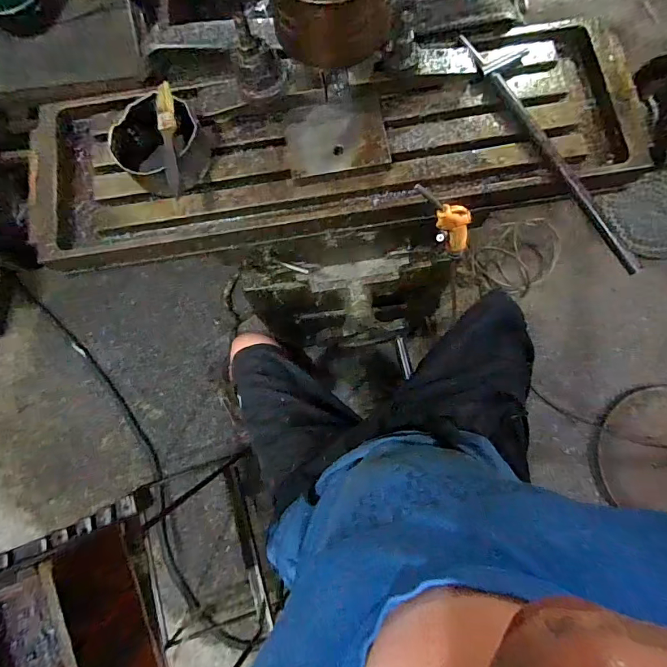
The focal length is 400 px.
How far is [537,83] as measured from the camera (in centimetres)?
55.3

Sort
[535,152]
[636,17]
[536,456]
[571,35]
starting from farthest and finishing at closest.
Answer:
[636,17] > [536,456] > [571,35] > [535,152]

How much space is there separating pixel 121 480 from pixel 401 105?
1.329 m

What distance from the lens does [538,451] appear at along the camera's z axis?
1314 mm

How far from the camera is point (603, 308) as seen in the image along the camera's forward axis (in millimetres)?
1351

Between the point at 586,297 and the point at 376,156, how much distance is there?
117.4cm

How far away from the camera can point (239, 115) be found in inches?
21.42

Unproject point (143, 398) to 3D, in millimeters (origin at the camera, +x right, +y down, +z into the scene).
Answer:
(-643, 221, 1365)

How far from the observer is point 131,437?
52.52 inches

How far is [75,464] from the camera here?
1333 mm

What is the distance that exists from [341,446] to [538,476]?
962 millimetres

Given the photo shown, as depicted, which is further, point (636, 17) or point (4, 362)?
point (636, 17)

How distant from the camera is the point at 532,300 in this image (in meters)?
1.372

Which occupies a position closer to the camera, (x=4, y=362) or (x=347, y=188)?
(x=347, y=188)

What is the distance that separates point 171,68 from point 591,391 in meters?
1.407

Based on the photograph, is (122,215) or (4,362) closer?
(122,215)

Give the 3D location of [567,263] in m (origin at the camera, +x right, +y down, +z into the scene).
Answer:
(0.793, -0.237, 1.366)

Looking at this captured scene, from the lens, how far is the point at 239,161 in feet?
1.777

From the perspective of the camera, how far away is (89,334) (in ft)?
4.575

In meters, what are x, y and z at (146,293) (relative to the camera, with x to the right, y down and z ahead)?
(-0.662, -0.141, 1.428)

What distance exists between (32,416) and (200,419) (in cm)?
58.8

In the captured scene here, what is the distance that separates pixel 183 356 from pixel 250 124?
1.006 meters

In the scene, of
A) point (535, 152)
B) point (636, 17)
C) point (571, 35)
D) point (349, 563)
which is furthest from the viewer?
point (636, 17)
